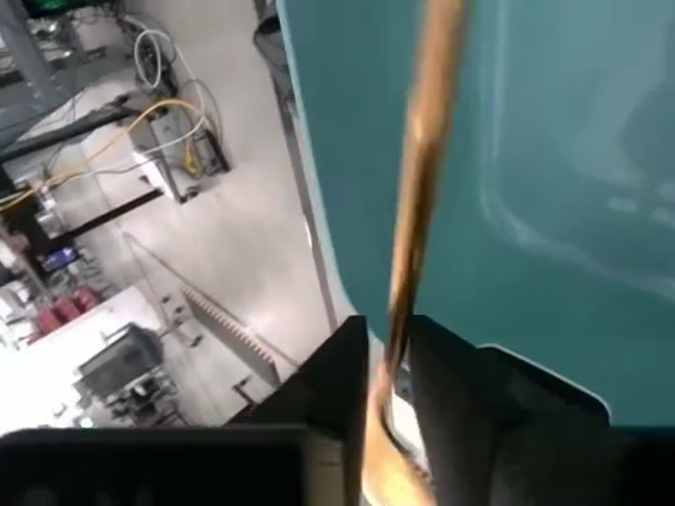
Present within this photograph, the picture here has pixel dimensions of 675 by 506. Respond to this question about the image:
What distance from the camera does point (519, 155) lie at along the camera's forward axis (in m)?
0.173

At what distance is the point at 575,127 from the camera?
0.505 ft

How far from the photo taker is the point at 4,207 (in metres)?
2.063

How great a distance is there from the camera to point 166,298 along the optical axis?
4.205 m

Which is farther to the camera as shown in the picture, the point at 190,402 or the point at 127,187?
the point at 190,402

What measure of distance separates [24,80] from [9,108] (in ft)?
0.499

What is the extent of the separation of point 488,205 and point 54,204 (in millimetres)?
3091

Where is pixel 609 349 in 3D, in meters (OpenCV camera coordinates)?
(0.079, 0.028, 0.130)

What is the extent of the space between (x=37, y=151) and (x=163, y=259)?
1.772m

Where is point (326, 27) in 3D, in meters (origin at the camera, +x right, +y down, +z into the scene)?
(-0.003, -0.058, 0.118)

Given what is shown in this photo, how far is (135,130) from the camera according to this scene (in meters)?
2.400

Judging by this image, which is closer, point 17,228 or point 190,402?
point 17,228

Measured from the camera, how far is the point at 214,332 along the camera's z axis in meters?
3.712

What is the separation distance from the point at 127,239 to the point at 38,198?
1.972m

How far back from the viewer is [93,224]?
2.515 meters

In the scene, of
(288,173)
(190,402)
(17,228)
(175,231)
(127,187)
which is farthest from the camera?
(190,402)

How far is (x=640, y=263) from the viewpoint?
0.521 ft

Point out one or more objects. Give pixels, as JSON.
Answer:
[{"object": "slim copper utensil", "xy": [418, 184]}]
